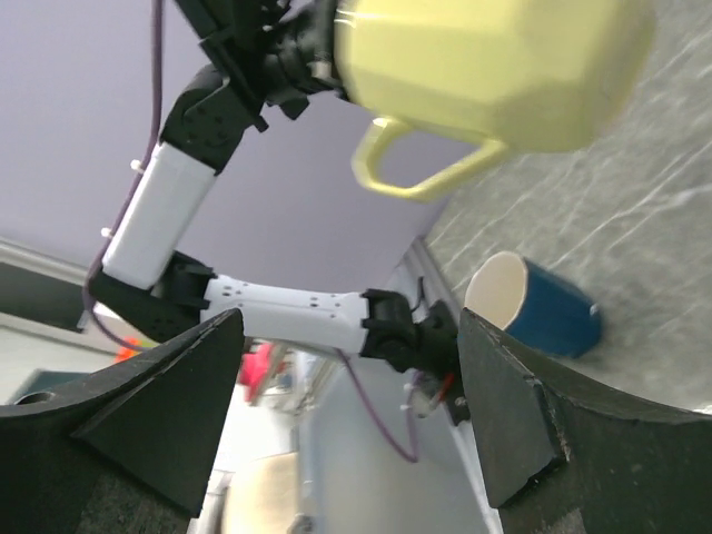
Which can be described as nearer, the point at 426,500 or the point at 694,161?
the point at 694,161

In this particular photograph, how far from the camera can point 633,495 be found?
0.06m

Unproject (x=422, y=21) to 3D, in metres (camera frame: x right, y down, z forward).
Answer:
(0.024, -0.102, 0.183)

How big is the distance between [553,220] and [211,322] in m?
0.49

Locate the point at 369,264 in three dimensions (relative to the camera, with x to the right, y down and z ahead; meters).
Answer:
(0.010, -0.001, 0.863)

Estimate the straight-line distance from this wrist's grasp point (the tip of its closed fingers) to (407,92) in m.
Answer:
0.11

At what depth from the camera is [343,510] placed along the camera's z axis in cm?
74.1

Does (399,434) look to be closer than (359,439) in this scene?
Yes

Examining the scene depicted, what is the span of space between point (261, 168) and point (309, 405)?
0.61m

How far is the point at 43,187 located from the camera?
0.71 m

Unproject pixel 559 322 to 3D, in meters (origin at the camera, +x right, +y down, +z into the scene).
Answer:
(0.172, 0.051, 0.385)

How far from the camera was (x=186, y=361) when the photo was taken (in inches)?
4.01

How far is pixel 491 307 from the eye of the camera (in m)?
0.41

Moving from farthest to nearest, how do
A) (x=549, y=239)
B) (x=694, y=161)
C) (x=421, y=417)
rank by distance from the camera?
(x=421, y=417)
(x=549, y=239)
(x=694, y=161)

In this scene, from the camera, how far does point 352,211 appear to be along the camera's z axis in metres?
0.80

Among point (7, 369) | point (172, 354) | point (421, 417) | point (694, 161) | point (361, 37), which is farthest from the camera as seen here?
point (7, 369)

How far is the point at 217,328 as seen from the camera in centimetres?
12.3

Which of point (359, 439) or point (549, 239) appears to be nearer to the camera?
point (549, 239)

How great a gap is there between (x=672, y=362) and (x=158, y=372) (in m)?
0.39

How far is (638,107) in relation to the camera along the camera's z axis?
1.550 feet

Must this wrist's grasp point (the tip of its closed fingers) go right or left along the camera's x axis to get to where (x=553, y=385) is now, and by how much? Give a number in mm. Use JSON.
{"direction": "right", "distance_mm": 41}

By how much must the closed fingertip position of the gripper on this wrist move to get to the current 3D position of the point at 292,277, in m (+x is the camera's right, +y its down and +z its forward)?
(-0.137, 0.006, 0.707)

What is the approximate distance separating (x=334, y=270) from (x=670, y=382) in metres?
0.60

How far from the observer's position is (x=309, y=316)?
0.52 m

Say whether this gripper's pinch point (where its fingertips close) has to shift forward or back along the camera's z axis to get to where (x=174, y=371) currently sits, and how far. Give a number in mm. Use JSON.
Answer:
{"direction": "back", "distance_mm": 53}

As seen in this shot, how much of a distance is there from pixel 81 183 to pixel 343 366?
60.8 centimetres

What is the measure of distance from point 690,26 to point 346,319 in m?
0.48
